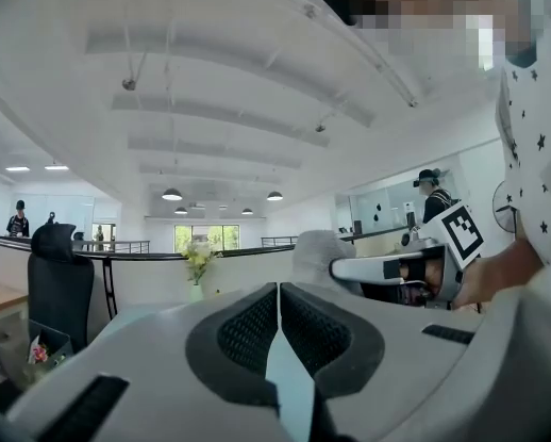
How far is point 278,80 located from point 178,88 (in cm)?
180.1

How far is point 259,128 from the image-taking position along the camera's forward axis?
330.0 centimetres

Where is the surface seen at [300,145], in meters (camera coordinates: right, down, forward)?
(0.737, -2.196, 4.322)

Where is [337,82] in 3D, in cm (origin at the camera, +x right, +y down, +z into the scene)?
(111.8, -241.5, 212.4)

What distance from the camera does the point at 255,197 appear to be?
21.499 feet

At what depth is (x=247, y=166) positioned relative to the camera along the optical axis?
16.876 ft

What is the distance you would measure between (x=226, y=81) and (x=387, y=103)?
3.28 m

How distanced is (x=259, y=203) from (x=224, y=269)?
5.81 metres

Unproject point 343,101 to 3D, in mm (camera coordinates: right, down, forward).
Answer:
(1359, -2336, 2534)

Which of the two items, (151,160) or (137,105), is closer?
(137,105)

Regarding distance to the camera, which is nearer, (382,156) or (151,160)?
(382,156)

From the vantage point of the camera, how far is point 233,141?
393.0cm

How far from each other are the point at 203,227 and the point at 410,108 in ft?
23.53

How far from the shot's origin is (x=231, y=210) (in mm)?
6251

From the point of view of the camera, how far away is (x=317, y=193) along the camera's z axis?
495.7cm

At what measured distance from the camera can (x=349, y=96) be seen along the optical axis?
2.43 m

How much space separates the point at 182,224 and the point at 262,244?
3.16 meters

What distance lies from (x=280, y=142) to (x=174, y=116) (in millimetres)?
2726

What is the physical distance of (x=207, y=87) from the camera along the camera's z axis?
2153mm

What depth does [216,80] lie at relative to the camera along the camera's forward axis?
2023 millimetres

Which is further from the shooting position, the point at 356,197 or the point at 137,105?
the point at 356,197

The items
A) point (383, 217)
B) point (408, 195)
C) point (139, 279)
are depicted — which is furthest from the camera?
point (383, 217)

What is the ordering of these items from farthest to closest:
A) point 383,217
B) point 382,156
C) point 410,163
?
1. point 383,217
2. point 382,156
3. point 410,163
